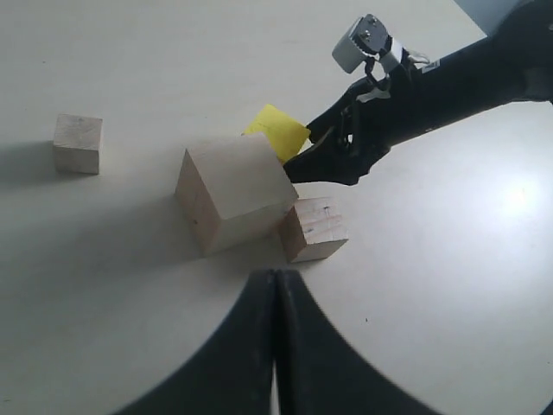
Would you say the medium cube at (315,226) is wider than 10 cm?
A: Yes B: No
B
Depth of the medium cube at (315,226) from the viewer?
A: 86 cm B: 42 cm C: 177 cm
B
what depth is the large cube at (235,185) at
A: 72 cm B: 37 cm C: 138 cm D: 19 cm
B
